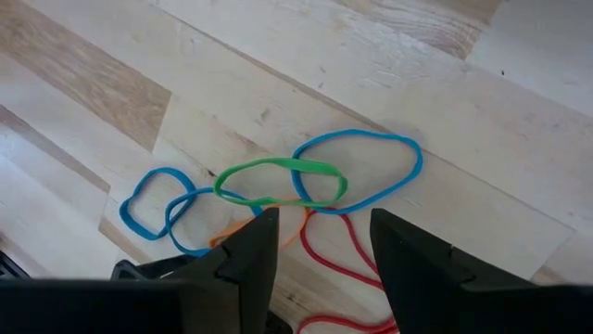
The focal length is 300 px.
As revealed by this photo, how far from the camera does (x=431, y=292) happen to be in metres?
0.066

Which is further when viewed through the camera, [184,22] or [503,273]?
[184,22]

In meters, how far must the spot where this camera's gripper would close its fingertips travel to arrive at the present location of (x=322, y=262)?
0.079

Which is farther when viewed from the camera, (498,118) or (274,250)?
(498,118)

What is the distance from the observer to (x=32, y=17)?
0.748 ft

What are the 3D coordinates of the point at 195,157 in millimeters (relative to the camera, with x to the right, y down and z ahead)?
(-68, -8, 199)

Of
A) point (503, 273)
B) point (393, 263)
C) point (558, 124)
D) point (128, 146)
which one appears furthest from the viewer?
point (128, 146)

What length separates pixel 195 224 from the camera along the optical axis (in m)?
0.208

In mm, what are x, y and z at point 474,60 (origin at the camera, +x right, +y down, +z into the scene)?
(82, -50, 138)

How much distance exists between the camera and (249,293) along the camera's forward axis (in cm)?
6.8

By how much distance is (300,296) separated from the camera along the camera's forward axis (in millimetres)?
189

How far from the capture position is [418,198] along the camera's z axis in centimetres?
15.6

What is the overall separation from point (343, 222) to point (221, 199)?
8.0 cm

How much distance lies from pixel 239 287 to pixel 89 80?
0.231 metres

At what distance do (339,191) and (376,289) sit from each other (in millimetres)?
63

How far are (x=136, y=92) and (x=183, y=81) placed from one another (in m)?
0.041

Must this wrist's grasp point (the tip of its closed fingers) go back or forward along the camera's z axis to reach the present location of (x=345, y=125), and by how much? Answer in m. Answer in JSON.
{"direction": "forward", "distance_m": 0.054}

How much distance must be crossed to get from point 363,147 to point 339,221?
45 mm

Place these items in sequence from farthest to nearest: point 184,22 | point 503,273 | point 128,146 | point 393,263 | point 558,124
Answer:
point 128,146 > point 184,22 > point 558,124 > point 393,263 > point 503,273

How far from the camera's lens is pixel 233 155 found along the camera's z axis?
0.189 meters

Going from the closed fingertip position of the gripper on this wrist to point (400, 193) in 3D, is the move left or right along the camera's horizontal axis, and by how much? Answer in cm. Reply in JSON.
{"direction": "right", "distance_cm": 4.4}

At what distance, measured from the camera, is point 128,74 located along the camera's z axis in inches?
8.13

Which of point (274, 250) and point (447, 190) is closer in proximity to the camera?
point (274, 250)

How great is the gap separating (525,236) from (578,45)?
0.281ft

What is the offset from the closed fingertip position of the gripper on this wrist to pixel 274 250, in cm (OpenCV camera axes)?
(-1.8, 0.8, -1.3)

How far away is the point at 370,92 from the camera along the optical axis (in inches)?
6.13

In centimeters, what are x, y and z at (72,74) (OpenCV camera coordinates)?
(-16.9, -7.1, 22.4)
